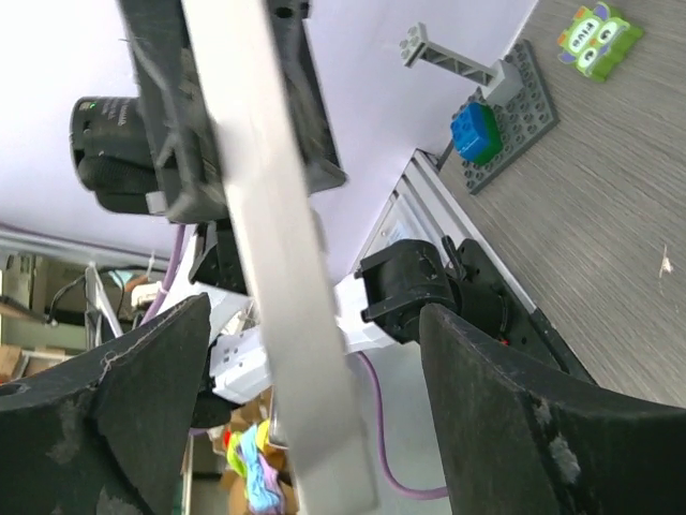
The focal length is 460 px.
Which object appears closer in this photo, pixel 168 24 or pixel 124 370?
pixel 124 370

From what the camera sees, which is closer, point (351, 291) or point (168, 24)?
point (168, 24)

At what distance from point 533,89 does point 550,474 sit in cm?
49.8

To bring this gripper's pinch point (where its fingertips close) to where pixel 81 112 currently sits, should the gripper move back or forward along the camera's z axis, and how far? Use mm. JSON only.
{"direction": "forward", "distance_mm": 100}

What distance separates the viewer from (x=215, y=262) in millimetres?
315

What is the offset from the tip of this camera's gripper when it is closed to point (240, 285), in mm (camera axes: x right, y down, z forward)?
(-64, 3, 182)

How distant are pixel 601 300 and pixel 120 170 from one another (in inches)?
14.46

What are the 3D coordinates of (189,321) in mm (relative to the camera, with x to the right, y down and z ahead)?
(-42, 18, 125)

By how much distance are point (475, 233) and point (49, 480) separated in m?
0.520

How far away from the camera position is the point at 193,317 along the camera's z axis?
0.128 meters

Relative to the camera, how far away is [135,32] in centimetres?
15.4

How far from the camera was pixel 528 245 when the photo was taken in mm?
464

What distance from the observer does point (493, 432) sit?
3.41 inches

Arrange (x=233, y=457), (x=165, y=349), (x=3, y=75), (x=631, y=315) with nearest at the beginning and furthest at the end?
(x=165, y=349)
(x=631, y=315)
(x=3, y=75)
(x=233, y=457)

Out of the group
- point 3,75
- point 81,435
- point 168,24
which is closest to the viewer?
point 81,435

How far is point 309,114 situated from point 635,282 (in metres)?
0.309

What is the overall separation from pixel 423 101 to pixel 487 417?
0.620 meters

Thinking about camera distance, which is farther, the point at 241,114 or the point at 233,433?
the point at 233,433

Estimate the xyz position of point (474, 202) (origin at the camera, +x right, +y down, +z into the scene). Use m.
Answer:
(0.154, -0.065, 0.555)

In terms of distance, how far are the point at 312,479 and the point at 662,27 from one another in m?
0.449

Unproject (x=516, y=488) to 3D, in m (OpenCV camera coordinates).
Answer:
(0.029, 0.038, 0.077)

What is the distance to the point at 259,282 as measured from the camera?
0.111 metres

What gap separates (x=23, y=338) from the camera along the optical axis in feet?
12.700

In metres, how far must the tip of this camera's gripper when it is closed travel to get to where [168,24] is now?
0.107

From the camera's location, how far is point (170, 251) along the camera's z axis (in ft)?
2.330

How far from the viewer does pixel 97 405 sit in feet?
0.239

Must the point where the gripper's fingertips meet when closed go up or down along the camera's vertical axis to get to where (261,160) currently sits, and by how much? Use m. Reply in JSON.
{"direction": "up", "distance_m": 0.041}
